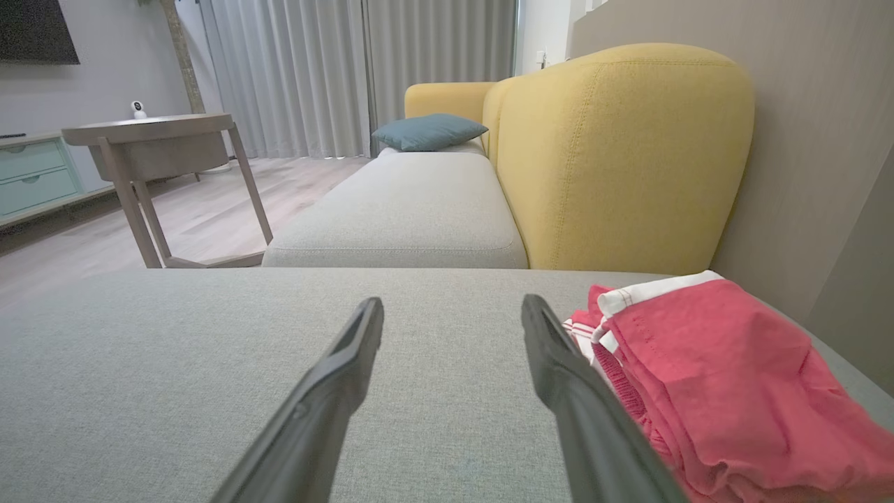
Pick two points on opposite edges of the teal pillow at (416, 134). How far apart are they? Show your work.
True span ~ 52.0 cm
Edge pixels: (381, 141), (479, 124)
Span in the image = sqrt((479 - 381)**2 + (141 - 124)**2) = 99 px
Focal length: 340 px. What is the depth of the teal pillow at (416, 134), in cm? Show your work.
Distance = focal length * true span / span in the image = 340 * 52.0 / 99 = 178.6 cm
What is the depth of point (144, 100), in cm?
261.0
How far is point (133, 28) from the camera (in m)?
2.46
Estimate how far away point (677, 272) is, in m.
0.61
